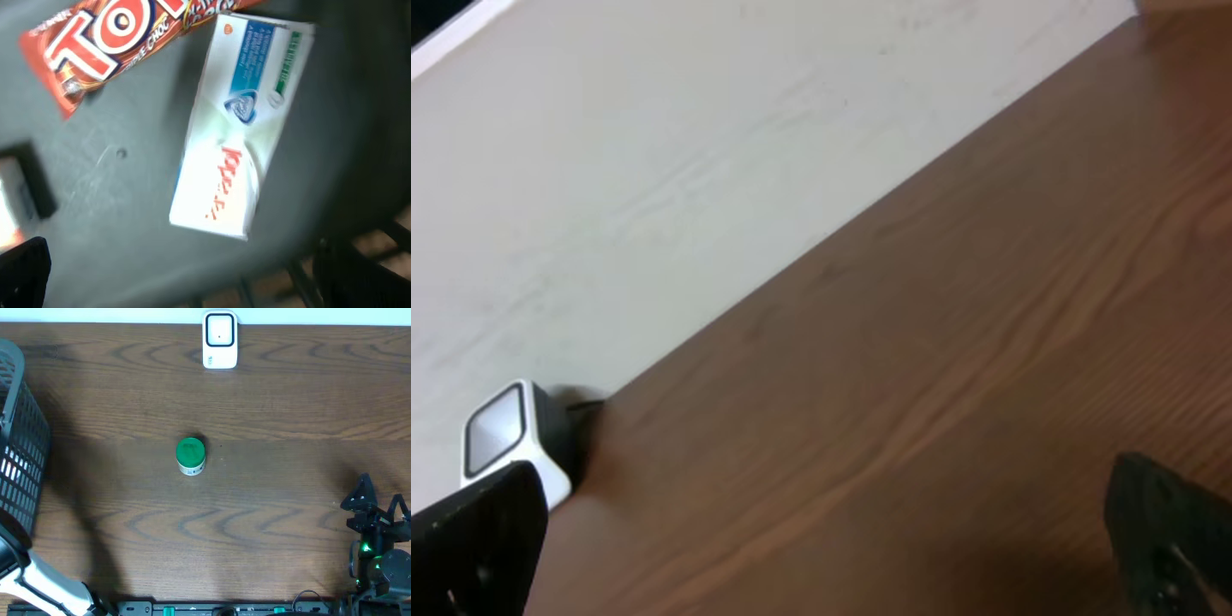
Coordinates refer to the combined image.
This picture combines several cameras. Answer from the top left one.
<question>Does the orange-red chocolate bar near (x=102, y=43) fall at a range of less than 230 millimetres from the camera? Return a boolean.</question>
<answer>true</answer>
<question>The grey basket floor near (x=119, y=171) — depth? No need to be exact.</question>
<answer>I'd say 178 millimetres.</answer>
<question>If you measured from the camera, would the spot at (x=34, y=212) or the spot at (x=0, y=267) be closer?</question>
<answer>I'd say the spot at (x=0, y=267).</answer>
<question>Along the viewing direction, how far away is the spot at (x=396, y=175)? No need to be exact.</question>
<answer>Estimated at 189 millimetres.</answer>
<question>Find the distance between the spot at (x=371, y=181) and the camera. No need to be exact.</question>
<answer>191 millimetres from the camera.</answer>
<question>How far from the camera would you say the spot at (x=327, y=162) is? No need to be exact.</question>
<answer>About 186 millimetres.</answer>
